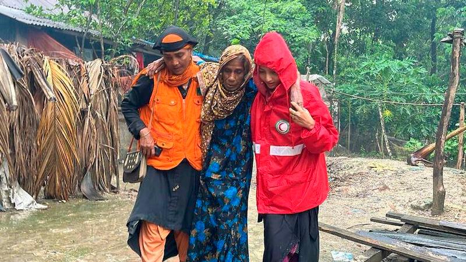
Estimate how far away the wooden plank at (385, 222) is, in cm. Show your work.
Edges: (370, 218), (404, 224)
True size ≈ 35.8 cm
Size in the image = sqrt((404 - 370)^2 + (224 - 218)^2) = 35 px
Focal length ≈ 460 px
Depth = focal length * true size / size in the image = 460 * 35.8 / 35 = 470.5 cm
